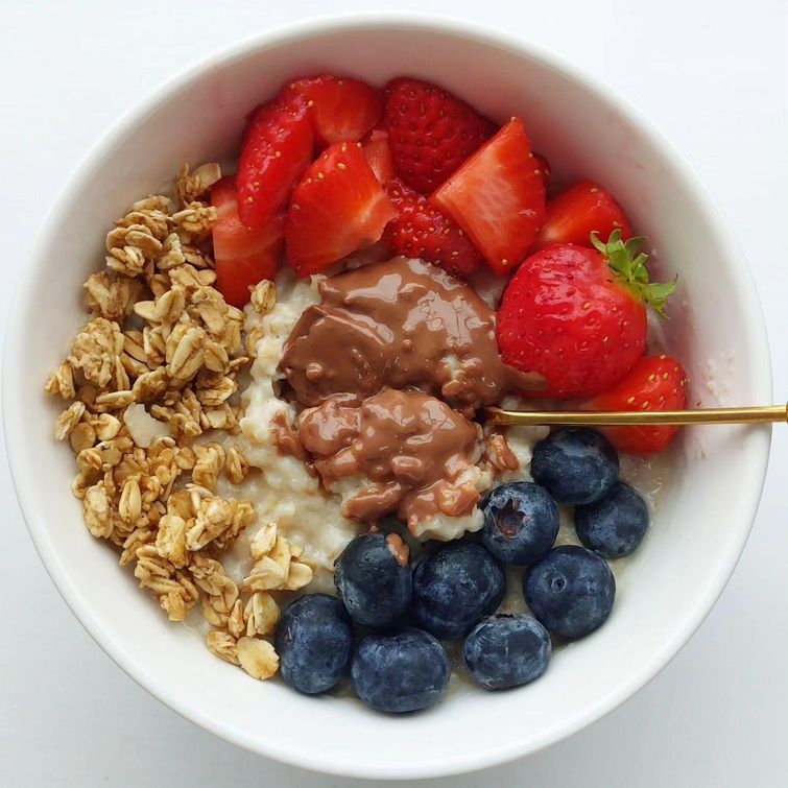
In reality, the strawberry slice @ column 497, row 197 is 2 centimetres wide.
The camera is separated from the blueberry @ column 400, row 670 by 28 centimetres.
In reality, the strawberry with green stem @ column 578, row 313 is 3 centimetres wide.
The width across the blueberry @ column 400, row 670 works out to 2 centimetres.
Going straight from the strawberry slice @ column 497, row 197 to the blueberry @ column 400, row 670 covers 9 centimetres.
